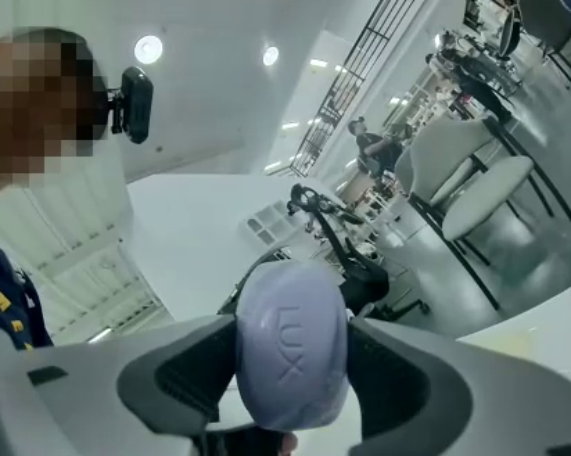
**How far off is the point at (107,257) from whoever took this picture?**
7.7 feet

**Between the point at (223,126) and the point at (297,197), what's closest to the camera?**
the point at (297,197)

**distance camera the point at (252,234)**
10.3 feet

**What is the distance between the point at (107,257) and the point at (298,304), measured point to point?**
11.0 feet

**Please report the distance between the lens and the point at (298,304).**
0.3 feet

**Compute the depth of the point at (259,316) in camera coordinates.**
0.3 feet

